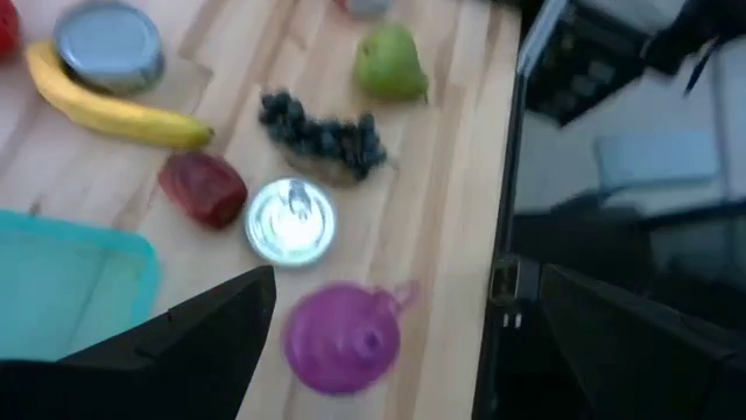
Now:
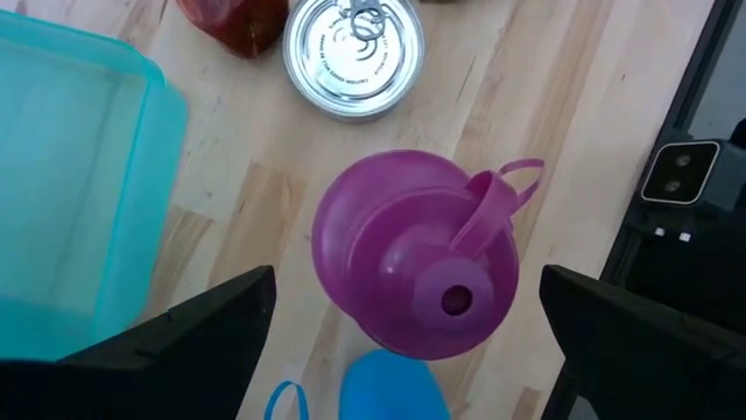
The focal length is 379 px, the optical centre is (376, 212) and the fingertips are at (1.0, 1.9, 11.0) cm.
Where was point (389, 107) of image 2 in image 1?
[318, 257]
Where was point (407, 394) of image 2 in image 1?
out of view
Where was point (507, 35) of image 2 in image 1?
[389, 206]
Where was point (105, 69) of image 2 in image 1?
[101, 248]
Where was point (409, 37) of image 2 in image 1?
[327, 212]
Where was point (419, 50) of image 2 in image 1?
[334, 219]
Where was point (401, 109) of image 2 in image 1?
[325, 256]
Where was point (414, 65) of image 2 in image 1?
[332, 229]
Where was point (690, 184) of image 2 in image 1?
[511, 285]
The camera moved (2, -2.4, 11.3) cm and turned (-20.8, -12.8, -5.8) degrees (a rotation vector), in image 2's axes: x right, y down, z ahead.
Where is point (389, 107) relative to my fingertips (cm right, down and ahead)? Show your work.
Same point in image 1: (318, 257)
Lens distortion: small
Without the rotation = (318, 257) rotated by (20.8, 12.8, 5.8) degrees = (406, 115)
Disparity in x = 406 - 389 = 17 px
Pixels from centre = 406 - 376 = 30 px
Depth = (focal length × move right - pixels from centre × move ahead) / disparity = (379 × 2 - 30 × 11.3) / 17 = (758 - 339) / 17 = 419 / 17 = 24.6 cm
Right of the camera = (x - centre x) × depth / focal length = (389 - 376) × 24.6 / 379 = 0.8 cm
Down from the camera = (y - centre y) × depth / focal length = (107 - 212) × 24.6 / 379 = -6.8 cm
From the fingertips = (right, down, depth) - fingertips = (0.8, -6.8, 24.6) - (1.0, 1.9, 11.0) = (-0.2, -8.7, 13.6) cm
Would the fingertips close on that exact spot? no
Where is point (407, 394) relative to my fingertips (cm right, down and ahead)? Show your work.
Same point in image 1: out of view, so can't triangulate
Depth by eye ≈ 22.6 cm
Right of the camera = (x - centre x) × depth / focal length = (407 - 376) × 22.6 / 379 = 1.8 cm
Down from the camera = (y - centre y) × depth / focal length = (394 - 212) × 22.6 / 379 = 10.9 cm
From the fingertips = (right, down, depth) - fingertips = (1.8, 10.9, 22.6) - (1.0, 1.9, 11.0) = (0.8, 9.0, 11.6) cm
Would the fingertips close on that exact spot? no
